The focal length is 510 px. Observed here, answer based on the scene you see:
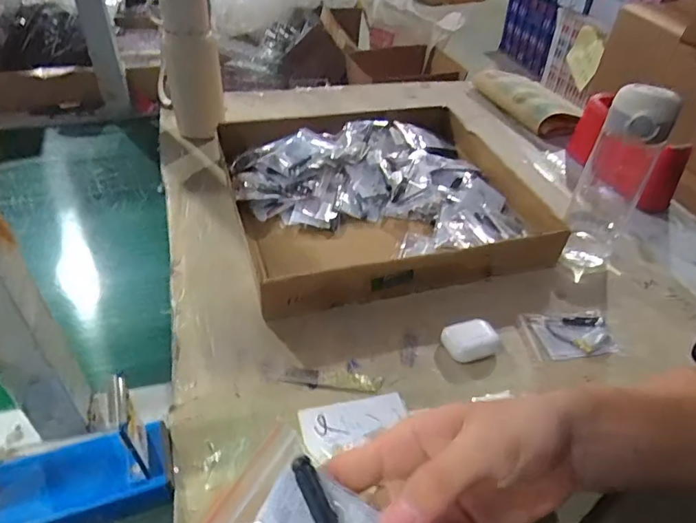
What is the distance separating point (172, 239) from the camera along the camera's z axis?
0.658 metres

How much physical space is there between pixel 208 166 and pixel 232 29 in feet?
5.385

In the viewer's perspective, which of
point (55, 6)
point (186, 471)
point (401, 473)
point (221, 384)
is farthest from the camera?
point (55, 6)

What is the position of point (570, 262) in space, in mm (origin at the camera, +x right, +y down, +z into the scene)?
(296, 1, 676)

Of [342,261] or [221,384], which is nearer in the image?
[221,384]

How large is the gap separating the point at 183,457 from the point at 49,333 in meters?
0.150

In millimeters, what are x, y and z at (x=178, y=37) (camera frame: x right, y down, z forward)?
(-256, -338, 768)

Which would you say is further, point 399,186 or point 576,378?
point 399,186

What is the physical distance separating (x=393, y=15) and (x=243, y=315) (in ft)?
5.927

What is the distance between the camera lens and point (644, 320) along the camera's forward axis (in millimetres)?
594

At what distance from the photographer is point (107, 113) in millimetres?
928

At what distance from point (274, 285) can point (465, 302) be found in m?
0.236

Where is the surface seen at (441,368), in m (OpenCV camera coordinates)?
(0.098, 0.111, 0.530)

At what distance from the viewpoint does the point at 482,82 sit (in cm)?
101.9

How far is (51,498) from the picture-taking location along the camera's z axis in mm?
386

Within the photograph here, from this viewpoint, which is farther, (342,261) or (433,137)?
(433,137)

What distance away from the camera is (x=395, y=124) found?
0.835 m

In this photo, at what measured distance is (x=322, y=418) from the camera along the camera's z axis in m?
0.474

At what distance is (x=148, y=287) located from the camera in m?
0.601

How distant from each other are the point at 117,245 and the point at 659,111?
0.637 meters

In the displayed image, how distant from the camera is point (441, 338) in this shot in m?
0.550

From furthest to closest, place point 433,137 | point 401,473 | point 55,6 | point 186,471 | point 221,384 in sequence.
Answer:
1. point 55,6
2. point 433,137
3. point 221,384
4. point 186,471
5. point 401,473

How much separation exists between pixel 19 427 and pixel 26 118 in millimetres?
673
